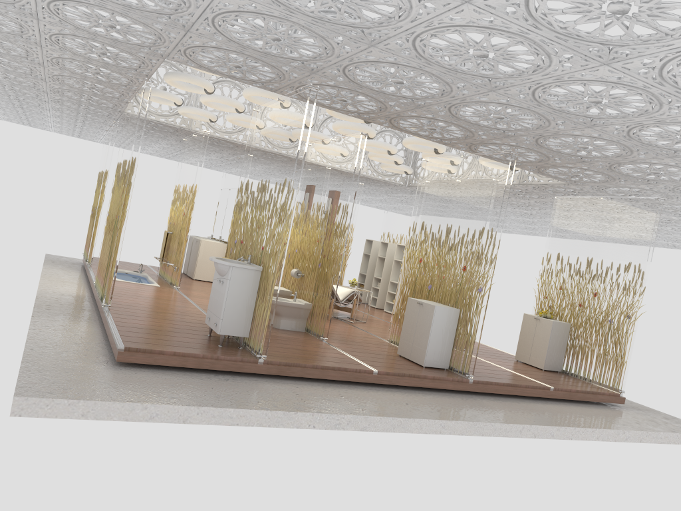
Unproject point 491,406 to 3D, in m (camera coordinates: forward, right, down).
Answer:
(6.22, 1.59, 1.59)

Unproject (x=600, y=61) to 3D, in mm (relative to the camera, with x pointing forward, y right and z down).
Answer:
(4109, 1809, -1351)

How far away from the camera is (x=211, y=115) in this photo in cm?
1063

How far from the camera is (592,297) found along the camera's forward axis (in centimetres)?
831

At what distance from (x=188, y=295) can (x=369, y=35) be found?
18.6 ft

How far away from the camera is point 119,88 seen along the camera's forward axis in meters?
8.42

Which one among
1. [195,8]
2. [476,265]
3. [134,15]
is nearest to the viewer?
[195,8]

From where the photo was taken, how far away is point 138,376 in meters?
4.76

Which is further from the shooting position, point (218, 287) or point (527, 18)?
point (218, 287)

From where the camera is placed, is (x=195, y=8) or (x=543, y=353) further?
(x=543, y=353)

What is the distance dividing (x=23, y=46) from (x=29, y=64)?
1078 millimetres

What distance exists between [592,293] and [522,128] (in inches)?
126

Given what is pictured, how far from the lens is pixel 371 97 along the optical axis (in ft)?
20.5

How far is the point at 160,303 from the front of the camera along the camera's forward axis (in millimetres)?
7741

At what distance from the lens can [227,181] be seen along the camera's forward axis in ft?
41.4

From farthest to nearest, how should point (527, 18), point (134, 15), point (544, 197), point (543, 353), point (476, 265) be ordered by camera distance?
point (544, 197) → point (543, 353) → point (476, 265) → point (134, 15) → point (527, 18)

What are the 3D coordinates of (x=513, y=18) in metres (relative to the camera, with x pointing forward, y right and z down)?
(3.70, 1.09, -1.49)

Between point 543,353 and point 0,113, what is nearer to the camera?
point 543,353

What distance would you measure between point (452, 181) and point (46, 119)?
10774 mm

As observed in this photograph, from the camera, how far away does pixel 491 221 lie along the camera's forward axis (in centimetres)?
668

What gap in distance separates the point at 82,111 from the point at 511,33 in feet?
32.2

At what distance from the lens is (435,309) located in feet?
22.2

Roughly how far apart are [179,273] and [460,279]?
15.6ft
